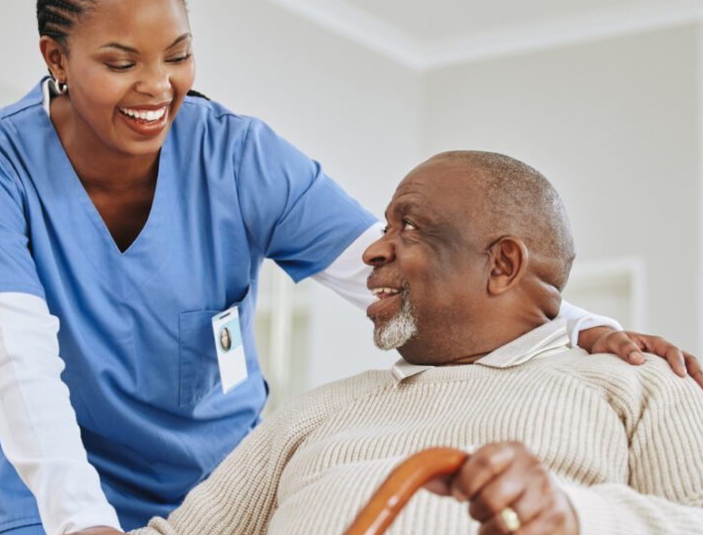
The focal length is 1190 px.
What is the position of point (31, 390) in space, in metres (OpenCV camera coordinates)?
(-0.39, 0.15, 1.45)

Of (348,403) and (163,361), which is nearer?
(348,403)

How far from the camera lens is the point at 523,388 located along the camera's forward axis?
1.31 meters

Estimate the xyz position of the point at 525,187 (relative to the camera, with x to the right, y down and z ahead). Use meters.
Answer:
(0.22, -0.10, 1.52)

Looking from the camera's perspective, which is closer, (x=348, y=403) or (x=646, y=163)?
(x=348, y=403)

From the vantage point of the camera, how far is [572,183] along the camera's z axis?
5.35 meters

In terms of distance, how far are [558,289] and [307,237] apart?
0.42 meters

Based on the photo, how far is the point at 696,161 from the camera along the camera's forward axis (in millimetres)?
4999

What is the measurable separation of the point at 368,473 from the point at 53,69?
77 centimetres

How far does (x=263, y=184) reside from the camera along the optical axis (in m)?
1.75

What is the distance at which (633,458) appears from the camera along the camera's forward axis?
1.23m

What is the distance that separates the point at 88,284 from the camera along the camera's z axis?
1679 millimetres

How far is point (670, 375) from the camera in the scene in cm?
130

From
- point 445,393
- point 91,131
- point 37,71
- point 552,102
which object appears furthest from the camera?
point 552,102

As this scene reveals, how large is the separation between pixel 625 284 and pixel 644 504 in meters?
4.31

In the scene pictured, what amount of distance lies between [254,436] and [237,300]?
0.34 meters

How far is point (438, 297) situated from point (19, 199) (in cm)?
59

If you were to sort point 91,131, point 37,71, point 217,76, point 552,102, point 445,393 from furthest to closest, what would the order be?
point 552,102 > point 217,76 > point 37,71 > point 91,131 > point 445,393

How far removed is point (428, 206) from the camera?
4.98ft

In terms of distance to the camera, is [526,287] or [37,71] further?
[37,71]

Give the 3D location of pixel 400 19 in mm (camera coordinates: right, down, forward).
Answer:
(222, -1131, 5433)

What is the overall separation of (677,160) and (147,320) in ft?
12.4

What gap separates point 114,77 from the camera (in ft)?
5.00
